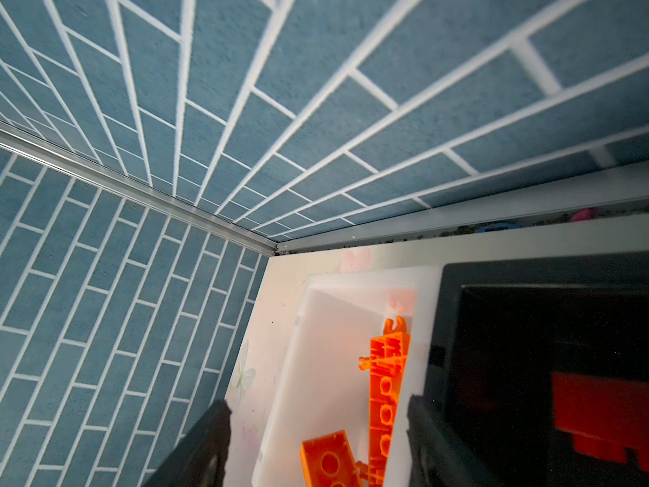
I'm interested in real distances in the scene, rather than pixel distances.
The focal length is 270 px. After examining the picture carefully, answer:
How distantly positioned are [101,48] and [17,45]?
0.341 ft

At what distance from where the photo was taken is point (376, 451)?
159 mm

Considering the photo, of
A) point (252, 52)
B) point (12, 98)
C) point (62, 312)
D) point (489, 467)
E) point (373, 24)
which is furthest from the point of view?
point (62, 312)

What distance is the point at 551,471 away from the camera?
12.2cm

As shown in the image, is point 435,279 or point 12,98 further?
point 12,98

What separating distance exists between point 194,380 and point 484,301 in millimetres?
596

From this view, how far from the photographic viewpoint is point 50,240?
446 mm

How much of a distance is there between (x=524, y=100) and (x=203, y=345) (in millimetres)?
604

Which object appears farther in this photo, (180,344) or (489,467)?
(180,344)

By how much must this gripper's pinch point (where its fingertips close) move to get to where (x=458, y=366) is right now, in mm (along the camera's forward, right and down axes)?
(7, 52, -12)

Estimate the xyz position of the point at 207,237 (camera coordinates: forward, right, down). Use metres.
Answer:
(0.574, -0.251, -0.011)

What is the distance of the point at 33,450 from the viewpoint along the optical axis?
1.358ft

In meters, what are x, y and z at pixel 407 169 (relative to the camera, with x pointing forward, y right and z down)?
(0.221, 0.065, -0.054)

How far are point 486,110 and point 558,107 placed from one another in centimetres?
3.0

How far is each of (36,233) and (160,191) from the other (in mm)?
202

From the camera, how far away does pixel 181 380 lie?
0.53 meters

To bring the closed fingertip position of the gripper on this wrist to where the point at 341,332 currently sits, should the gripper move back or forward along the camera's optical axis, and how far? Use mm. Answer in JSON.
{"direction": "forward", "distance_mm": 118}

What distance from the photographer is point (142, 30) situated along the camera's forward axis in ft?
0.56

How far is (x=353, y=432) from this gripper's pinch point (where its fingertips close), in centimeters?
14.5

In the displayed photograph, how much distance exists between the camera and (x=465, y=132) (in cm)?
17.1

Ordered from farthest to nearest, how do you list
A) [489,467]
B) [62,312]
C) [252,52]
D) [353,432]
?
[62,312], [353,432], [252,52], [489,467]

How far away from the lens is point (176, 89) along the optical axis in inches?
8.43

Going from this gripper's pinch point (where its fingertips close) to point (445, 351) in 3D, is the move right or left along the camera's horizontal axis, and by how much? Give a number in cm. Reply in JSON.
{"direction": "right", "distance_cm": 4.9}

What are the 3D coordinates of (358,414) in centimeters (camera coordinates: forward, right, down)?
(21.3, 2.6, 12.5)

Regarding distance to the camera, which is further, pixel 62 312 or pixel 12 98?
pixel 62 312

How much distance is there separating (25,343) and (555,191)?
27.77 inches

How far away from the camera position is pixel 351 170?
0.810ft
